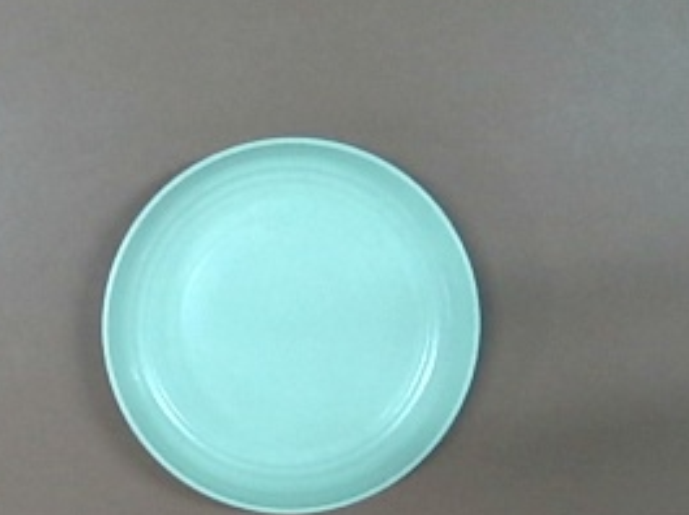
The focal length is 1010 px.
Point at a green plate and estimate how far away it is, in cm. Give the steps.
Position in the image: (292, 303)
Opposite edges: (208, 492), (375, 157)
Size in pixels = √((375 - 208)² + (492 - 157)²) = 374 px
Actual size ≈ 19.9 cm
Distance from the camera = focal length · actual size / size in pixels = 1010 · 19.9 / 374 = 53.7 cm
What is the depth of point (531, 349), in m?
0.562
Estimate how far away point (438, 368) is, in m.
0.549
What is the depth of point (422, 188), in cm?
54.6
